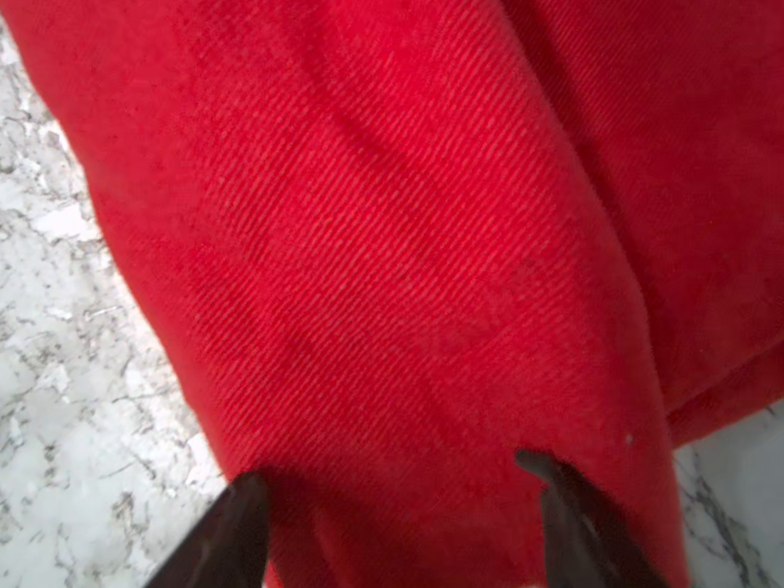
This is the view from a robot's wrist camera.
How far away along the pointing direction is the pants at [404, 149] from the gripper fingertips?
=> Counting only the direction the gripper points, the pants at [404, 149] is ahead of the jaw tips by 2.3 cm.
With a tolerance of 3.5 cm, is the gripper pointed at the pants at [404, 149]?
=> nope
